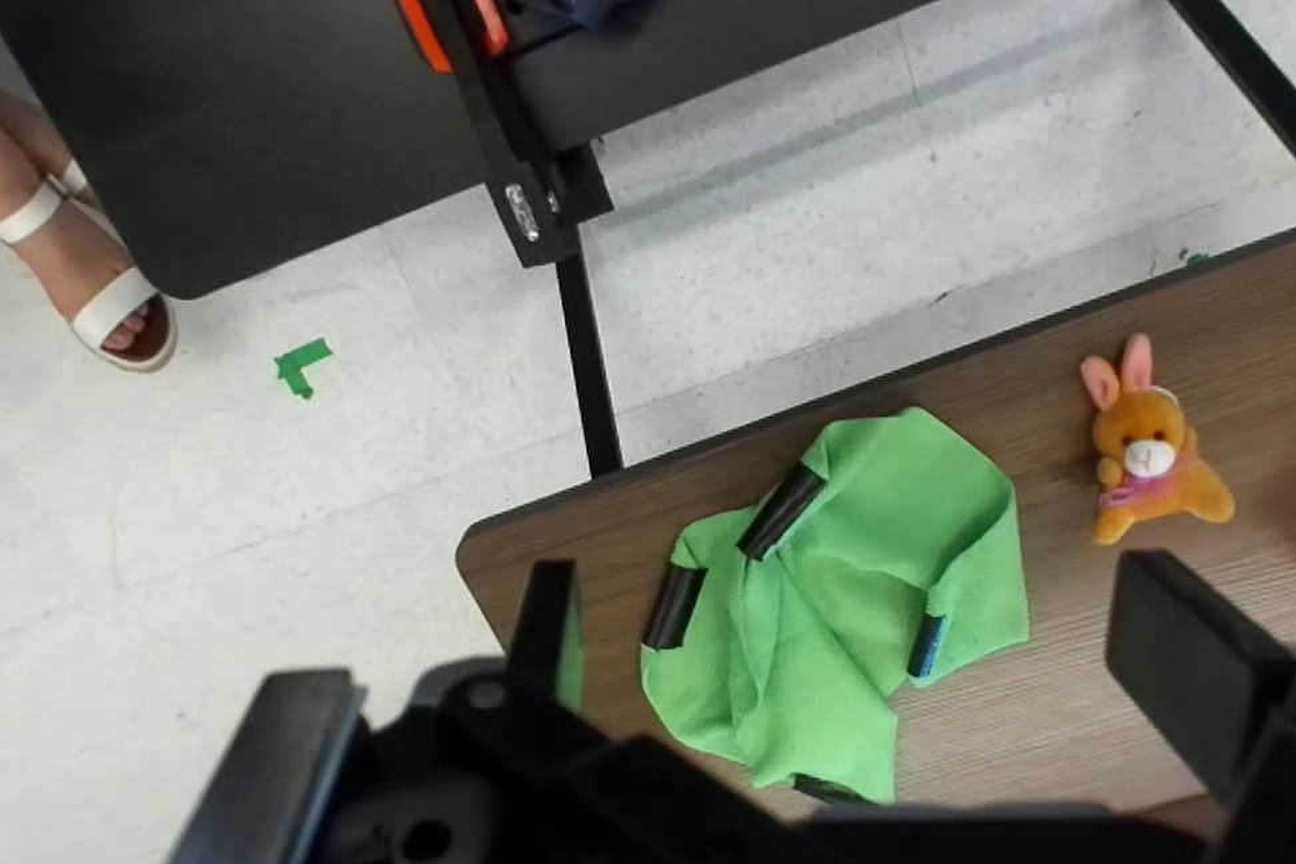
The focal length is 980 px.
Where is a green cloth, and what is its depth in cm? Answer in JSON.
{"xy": [895, 553], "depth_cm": 46.9}
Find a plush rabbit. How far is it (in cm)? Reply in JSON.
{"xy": [1157, 477], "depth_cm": 42.1}
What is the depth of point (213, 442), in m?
1.31
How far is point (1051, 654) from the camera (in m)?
0.50
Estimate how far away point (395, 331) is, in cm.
123.1
